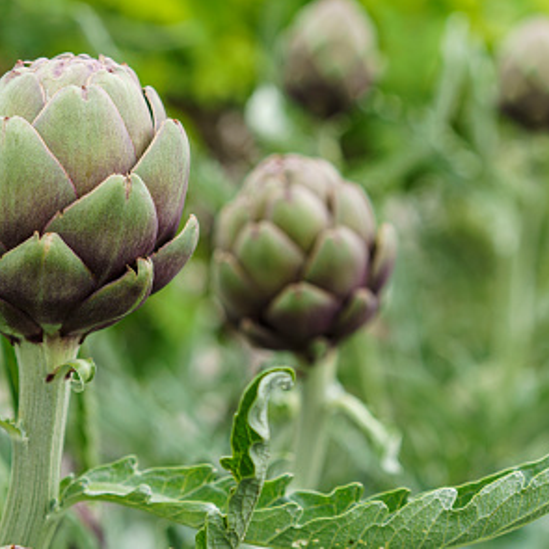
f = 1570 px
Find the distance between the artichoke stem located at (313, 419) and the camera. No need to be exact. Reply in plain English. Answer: I'd say 82 centimeters.
